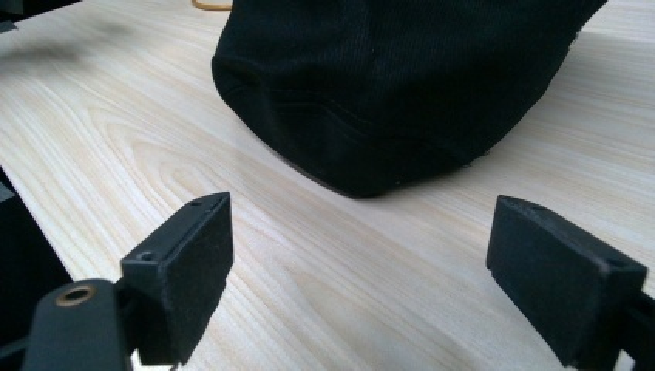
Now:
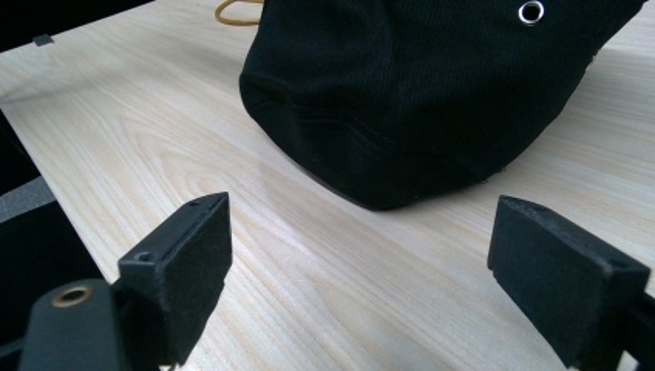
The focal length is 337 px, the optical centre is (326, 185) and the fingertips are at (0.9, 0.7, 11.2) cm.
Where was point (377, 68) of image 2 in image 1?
[353, 46]
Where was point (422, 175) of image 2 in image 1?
[403, 160]
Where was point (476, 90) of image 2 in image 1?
[457, 68]
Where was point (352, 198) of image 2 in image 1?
[332, 186]
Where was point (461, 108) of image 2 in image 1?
[442, 88]
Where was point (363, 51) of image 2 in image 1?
[338, 28]
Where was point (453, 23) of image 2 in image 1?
out of view
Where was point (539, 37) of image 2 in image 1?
[523, 10]
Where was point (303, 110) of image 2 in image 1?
[277, 93]
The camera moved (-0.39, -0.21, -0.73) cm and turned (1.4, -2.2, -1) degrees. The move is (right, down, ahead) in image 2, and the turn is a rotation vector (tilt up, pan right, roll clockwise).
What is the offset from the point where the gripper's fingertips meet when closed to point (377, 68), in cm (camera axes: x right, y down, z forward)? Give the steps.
Same point in image 1: (353, 46)
Lens distortion: small
Without the rotation = (353, 46) rotated by (-1.4, 2.2, 1) degrees = (368, 56)
Disparity in y = 56 - 68 = -12 px
Pixels from centre = 56 - 185 = -129 px
Depth = (focal length * move down - pixels from centre * move ahead) / disparity = (337 * (-0.21) - (-129) * (-0.73)) / (-12) = (-70.77 - 94.17) / (-12) = -164.94 / (-12) = 13.7 cm
Right of the camera = (x - centre x) * depth / focal length = (377 - 326) * 13.7 / 337 = 2.1 cm
Down from the camera = (y - centre y) * depth / focal length = (68 - 185) * 13.7 / 337 = -4.8 cm
Offset = (right, down, depth) - fingertips = (2.1, -4.8, 13.7) - (0.9, 0.7, 11.2) = (1.2, -5.5, 2.5) cm
Would closing now pinch that exact spot? no
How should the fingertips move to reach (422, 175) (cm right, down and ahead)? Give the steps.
Same point in image 1: (403, 160)
Lens distortion: small
Without the rotation = (403, 160) rotated by (-1.4, 2.2, 1) degrees = (417, 170)
Disparity in x = 417 - 422 = -5 px, too small to triangulate
Depth by eye ~ 15.6 cm
Right of the camera = (x - centre x) * depth / focal length = (422 - 326) * 15.6 / 337 = 4.4 cm
Down from the camera = (y - centre y) * depth / focal length = (175 - 185) * 15.6 / 337 = -0.5 cm
Offset = (right, down, depth) - fingertips = (4.4, -0.5, 15.6) - (0.9, 0.7, 11.2) = (3.5, -1.2, 4.4) cm
Would closing now pinch that exact spot? no
